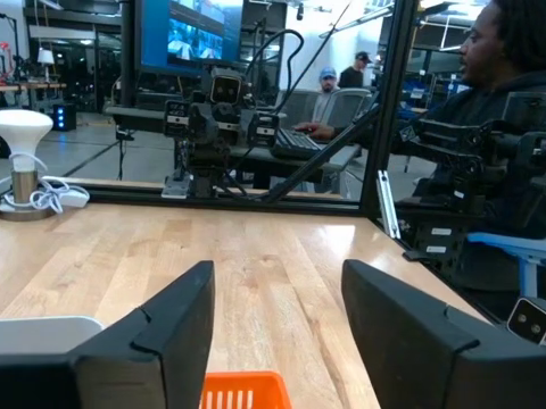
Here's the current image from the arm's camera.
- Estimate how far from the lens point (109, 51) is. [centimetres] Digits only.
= 459.2
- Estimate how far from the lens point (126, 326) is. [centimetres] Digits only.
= 6.5
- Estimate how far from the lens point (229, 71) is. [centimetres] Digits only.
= 57.7
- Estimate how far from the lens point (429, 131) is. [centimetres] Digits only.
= 80.0
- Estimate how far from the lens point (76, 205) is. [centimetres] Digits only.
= 65.4
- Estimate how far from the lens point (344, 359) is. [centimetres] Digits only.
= 36.7
